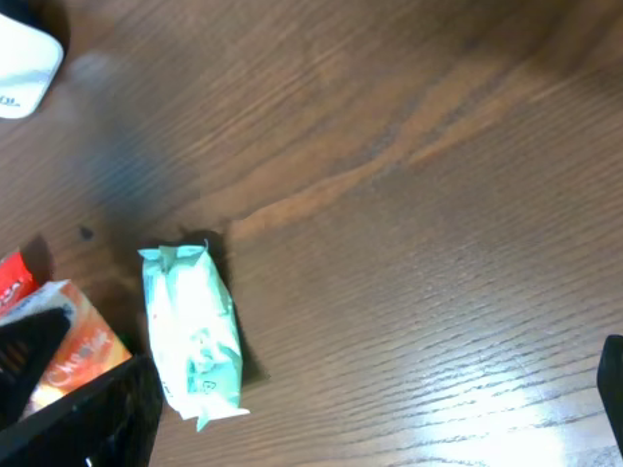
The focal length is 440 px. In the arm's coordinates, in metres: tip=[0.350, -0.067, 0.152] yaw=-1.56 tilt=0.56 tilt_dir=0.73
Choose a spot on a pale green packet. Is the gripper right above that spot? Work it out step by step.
Pale green packet: at (188, 299)
Going straight down, the gripper lands at: (479, 281)
Offset right in the image ~ -0.188 m
Offset up in the image ~ -0.021 m
Image right, in the arm's axes = (cos(yaw), sin(yaw)) = (cos(-1.56), sin(-1.56)) = (0.011, -1.000)
Image up, in the arm's axes = (-sin(yaw), cos(yaw)) = (1.000, 0.011)
Move = offset right * image right + offset up * image up = -0.188 * (0.011, -1.000) + (-0.021) * (1.000, 0.011) = (-0.023, 0.188) m
Goal = tip + move = (0.350, -0.067) + (-0.023, 0.188) = (0.327, 0.121) m
Distance to move = sqrt((-0.023)**2 + 0.188**2) = 0.189 m
Lined up (within 0.02 m)? 0.189 >= 0.02, so no
